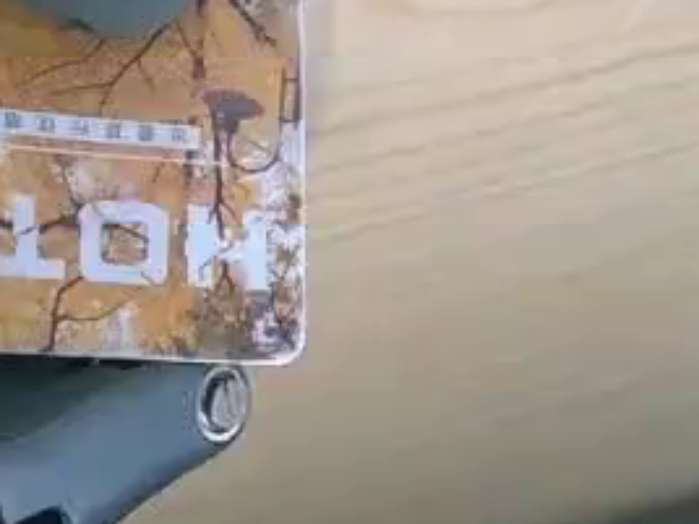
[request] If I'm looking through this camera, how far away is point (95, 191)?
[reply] 0.114 metres.
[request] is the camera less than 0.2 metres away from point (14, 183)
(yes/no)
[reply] Yes.
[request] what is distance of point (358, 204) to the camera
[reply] 0.248 metres.
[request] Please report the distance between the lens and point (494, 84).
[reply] 0.238 metres.
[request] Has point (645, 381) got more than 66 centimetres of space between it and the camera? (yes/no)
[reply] No.
